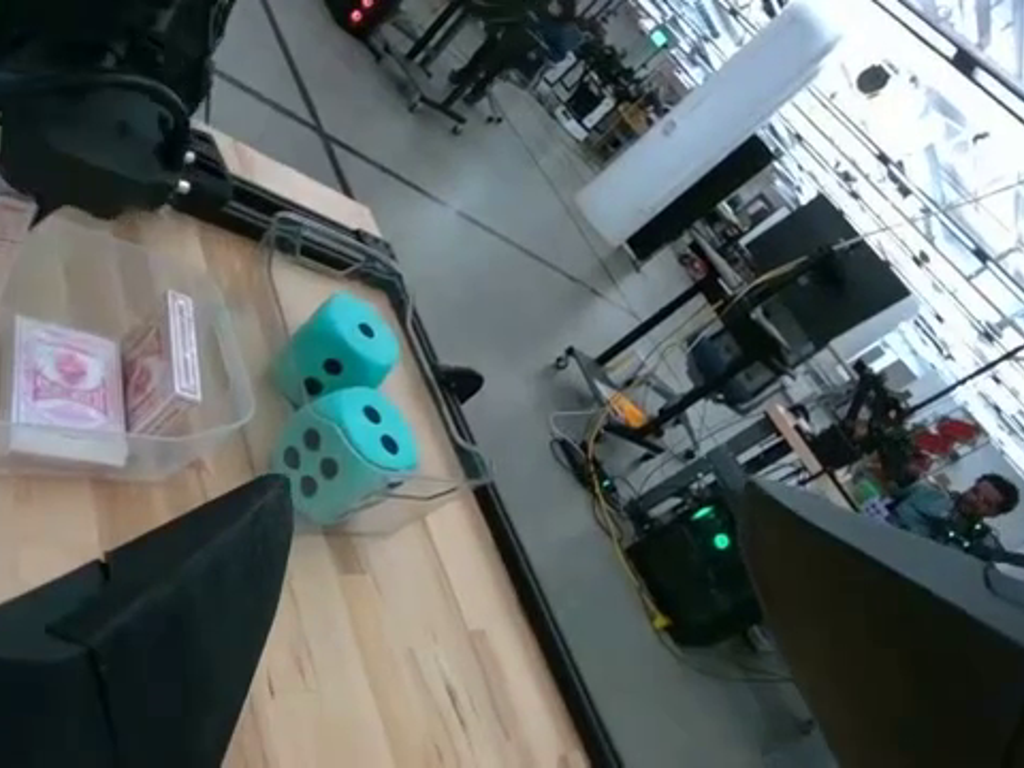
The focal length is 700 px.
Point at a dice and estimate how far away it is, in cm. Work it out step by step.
Pixel: (338, 355)
Opposite edges: (296, 404), (378, 314)
Apparent size = sqrt((378 - 296)^2 + (404 - 314)^2) = 122 px
Real size: about 11.0 cm
Distance from the camera = focal length * real size / apparent size = 700 * 11.0 / 122 = 63.1 cm
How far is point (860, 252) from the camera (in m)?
2.999
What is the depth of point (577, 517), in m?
3.018
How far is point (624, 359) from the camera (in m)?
4.122
